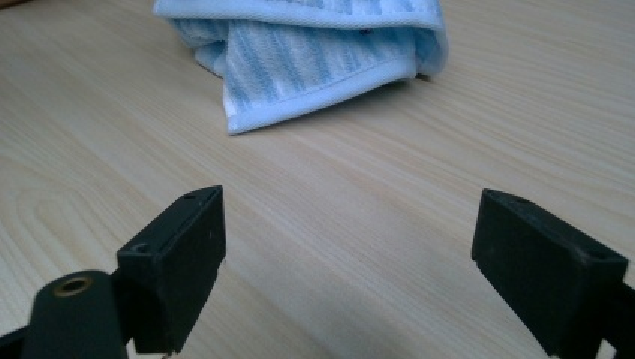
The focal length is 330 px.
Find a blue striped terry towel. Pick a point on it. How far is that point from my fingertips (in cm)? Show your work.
Where the fingertips would meet: at (342, 198), depth ≈ 11.2 cm
Blue striped terry towel: at (298, 54), depth ≈ 19.2 cm
Forward = object depth − fingertip depth = 19.2 − 11.2 = 8.0 cm
Right of the fingertips ≈ -2.0 cm
Down from the fingertips ≈ -8.0 cm
Straight-line distance = √(forward² + right² + down²) = √(8.0² + (-2.0)² + (-8.0)²) = 11.5 cm
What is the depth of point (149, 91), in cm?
21.8
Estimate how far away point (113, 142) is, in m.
0.188
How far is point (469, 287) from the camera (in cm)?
14.2
